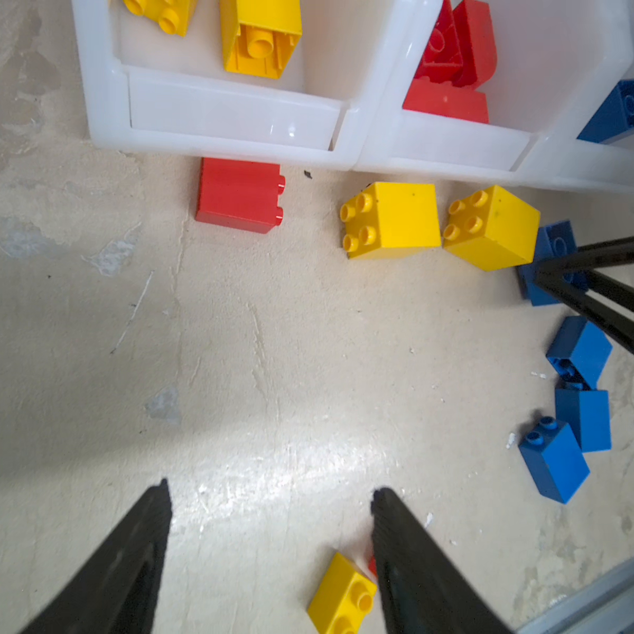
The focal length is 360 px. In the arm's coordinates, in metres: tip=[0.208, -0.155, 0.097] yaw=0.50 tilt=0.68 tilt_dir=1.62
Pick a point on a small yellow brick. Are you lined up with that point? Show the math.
Small yellow brick: at (341, 606)
Spot straight below the gripper: (220, 443)
Error right in the image: about 0.057 m
Error up in the image: about -0.071 m
Image right, in the arm's axes = (cos(yaw), sin(yaw)) = (cos(0.50), sin(0.50)) = (0.878, 0.479)
Image up, in the arm's axes = (-sin(yaw), cos(yaw)) = (-0.479, 0.878)
Move = error right * image right + error up * image up = 0.057 * (0.878, 0.479) + (-0.071) * (-0.479, 0.878) = (0.084, -0.035) m
Goal = tip + move = (0.208, -0.155) + (0.084, -0.035) = (0.292, -0.190) m
Distance to move = sqrt(0.084^2 + (-0.035)^2) = 0.091 m
Lined up (within 0.02 m)? 0.091 >= 0.02, so no
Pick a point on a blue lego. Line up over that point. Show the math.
Blue lego: at (549, 447)
Spot straight below the gripper: (220, 443)
Error right in the image: about 0.206 m
Error up in the image: about -0.013 m
Image right, in the arm's axes = (cos(yaw), sin(yaw)) = (cos(0.50), sin(0.50)) = (0.878, 0.479)
Image up, in the arm's axes = (-sin(yaw), cos(yaw)) = (-0.479, 0.878)
Move = error right * image right + error up * image up = 0.206 * (0.878, 0.479) + (-0.013) * (-0.479, 0.878) = (0.187, 0.087) m
Goal = tip + move = (0.208, -0.155) + (0.187, 0.087) = (0.395, -0.068) m
Distance to move = sqrt(0.187^2 + 0.087^2) = 0.206 m
Lined up before moving (within 0.02 m)? 0.206 >= 0.02, so no
